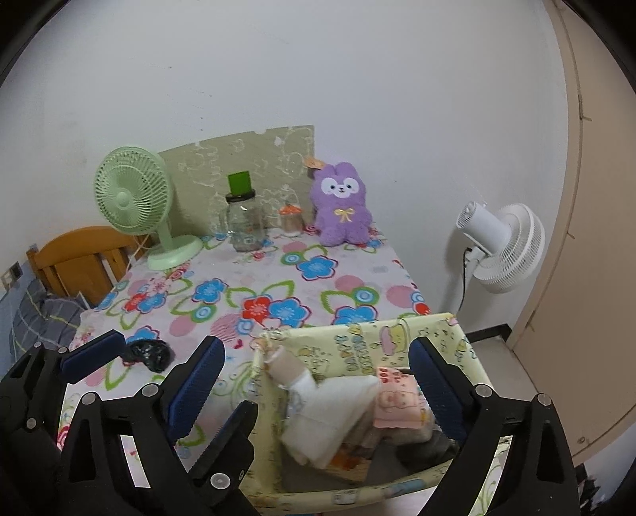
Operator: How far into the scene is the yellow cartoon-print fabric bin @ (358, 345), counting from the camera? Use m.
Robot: 0.226m.
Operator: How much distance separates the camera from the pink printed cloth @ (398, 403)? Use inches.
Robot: 6.9in.
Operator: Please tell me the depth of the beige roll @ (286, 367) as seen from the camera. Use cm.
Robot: The beige roll @ (286, 367) sits about 20.2cm away.
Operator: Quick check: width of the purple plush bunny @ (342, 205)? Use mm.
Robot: About 117mm.
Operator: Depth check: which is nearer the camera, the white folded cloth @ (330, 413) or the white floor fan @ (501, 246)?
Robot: The white folded cloth is closer.
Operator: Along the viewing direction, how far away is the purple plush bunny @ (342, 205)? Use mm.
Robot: The depth is 542mm.
